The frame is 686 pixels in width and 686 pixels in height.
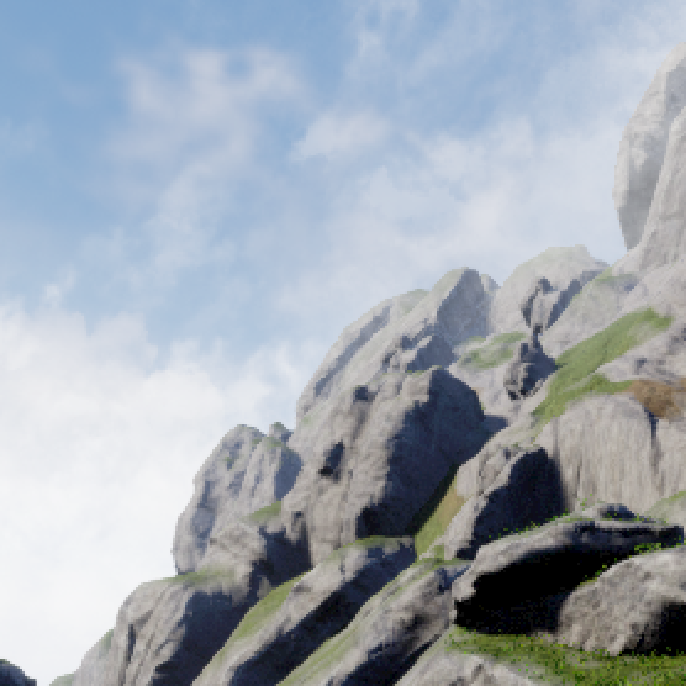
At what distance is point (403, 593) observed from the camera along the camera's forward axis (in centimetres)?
4593

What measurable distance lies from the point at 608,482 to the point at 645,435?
13.2ft

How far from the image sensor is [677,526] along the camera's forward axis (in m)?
33.3

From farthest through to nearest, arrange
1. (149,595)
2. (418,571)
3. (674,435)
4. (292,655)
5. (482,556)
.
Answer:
1. (149,595)
2. (292,655)
3. (674,435)
4. (418,571)
5. (482,556)

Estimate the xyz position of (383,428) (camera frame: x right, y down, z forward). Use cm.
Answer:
(393, 882, 7646)

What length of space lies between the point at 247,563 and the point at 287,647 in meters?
13.4

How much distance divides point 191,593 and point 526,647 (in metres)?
43.7

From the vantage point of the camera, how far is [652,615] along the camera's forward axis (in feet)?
92.5

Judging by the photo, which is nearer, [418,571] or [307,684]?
[307,684]

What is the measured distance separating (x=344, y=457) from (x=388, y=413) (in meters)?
6.40

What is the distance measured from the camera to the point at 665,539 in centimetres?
3268

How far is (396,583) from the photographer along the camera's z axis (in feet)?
160

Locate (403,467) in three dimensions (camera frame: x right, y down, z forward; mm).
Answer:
(5790, 12414, 74917)

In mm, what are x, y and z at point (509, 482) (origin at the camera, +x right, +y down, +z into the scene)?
(11951, 10377, 56226)

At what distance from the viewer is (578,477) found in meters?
57.3

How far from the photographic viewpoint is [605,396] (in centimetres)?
6183

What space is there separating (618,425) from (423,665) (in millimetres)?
29745

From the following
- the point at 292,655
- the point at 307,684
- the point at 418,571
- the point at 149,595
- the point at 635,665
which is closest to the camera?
the point at 635,665

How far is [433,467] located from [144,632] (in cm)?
3206

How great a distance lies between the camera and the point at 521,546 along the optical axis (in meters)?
31.7

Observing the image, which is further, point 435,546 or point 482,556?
point 435,546

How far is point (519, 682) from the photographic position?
2647 centimetres

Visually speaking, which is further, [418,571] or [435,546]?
[435,546]
